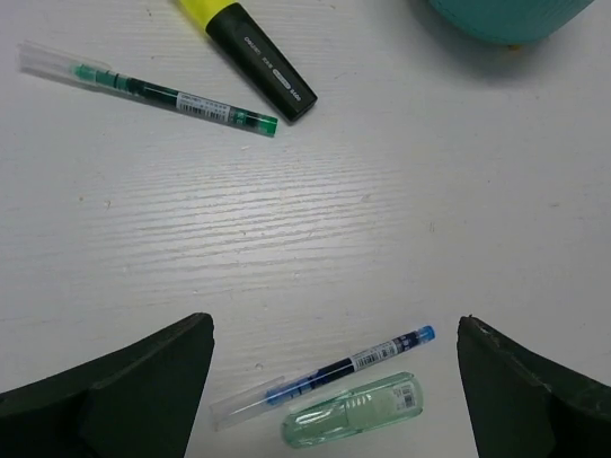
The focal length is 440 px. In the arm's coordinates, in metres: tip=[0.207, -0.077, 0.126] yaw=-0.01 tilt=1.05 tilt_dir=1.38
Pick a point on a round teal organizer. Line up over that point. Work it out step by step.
Round teal organizer: at (498, 21)
Going straight down, the gripper lands at: (281, 330)
Gap right in the picture ≈ 0.134 m
Gap up in the picture ≈ 0.201 m
Picture right, in the arm's axes = (cos(yaw), sin(yaw)) = (cos(-0.01), sin(-0.01)) = (1.000, -0.010)
Picture up, in the arm's axes = (-sin(yaw), cos(yaw)) = (0.010, 1.000)
Move = gap right × picture right + gap up × picture up = 0.134 × (1.000, -0.010) + 0.201 × (0.010, 1.000) = (0.136, 0.200) m
Goal = tip + move = (0.207, -0.077) + (0.136, 0.200) = (0.343, 0.123) m
Distance to move = √(0.136² + 0.200²) = 0.242 m
Lined up to begin with (within 0.02 m)? 0.242 ≥ 0.02, so no
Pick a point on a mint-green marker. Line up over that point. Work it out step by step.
Mint-green marker: at (47, 62)
Going straight down, the gripper lands at: (281, 330)
Gap right in the picture ≈ -0.133 m
Gap up in the picture ≈ 0.147 m
Picture right, in the arm's axes = (cos(yaw), sin(yaw)) = (cos(-0.01), sin(-0.01)) = (1.000, -0.010)
Picture up, in the arm's axes = (-sin(yaw), cos(yaw)) = (0.010, 1.000)
Move = gap right × picture right + gap up × picture up = -0.133 × (1.000, -0.010) + 0.147 × (0.010, 1.000) = (-0.132, 0.148) m
Goal = tip + move = (0.207, -0.077) + (-0.132, 0.148) = (0.075, 0.071) m
Distance to move = √((-0.132)² + 0.148²) = 0.198 m
Lined up to begin with (within 0.02 m)? 0.198 ≥ 0.02, so no
